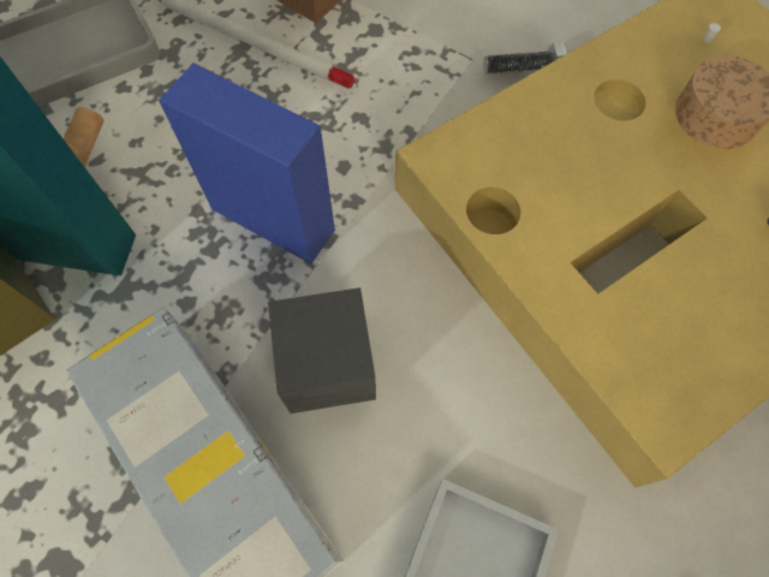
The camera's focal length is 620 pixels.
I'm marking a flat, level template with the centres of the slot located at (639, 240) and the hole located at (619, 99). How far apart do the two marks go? 0.075 metres
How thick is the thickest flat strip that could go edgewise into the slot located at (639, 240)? 0.018 metres
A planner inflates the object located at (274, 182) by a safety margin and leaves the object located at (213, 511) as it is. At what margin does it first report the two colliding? 0.058 metres
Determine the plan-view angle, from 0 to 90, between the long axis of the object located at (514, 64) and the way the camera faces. 84°
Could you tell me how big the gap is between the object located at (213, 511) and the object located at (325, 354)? 0.016 metres
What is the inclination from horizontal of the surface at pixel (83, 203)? 90°
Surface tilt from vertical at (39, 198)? 0°
